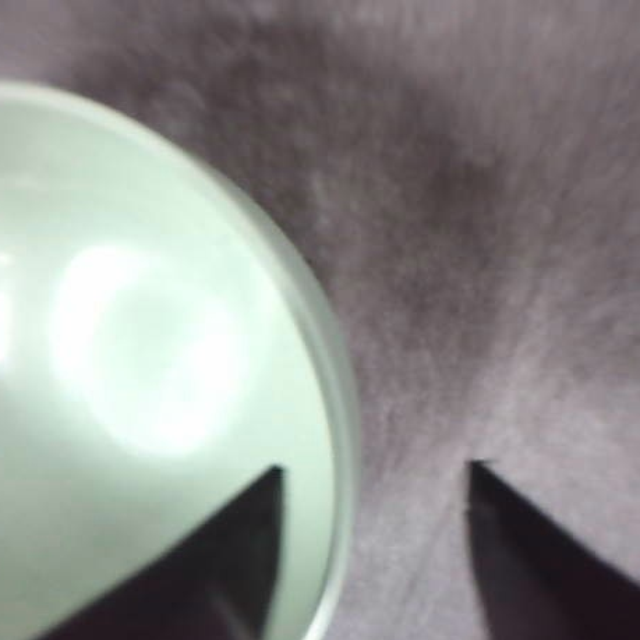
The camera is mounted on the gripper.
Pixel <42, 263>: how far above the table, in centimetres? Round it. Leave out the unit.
2

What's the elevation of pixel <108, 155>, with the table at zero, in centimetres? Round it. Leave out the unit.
3

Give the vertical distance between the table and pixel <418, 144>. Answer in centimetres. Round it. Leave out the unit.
0

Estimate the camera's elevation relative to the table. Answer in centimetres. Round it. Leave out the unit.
15

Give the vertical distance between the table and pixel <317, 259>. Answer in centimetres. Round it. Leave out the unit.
0

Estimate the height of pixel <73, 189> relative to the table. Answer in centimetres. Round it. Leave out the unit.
3

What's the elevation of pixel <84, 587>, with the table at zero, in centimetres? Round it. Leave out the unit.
3

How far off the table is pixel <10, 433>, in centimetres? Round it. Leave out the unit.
2

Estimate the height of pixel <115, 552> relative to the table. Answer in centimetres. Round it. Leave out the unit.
2

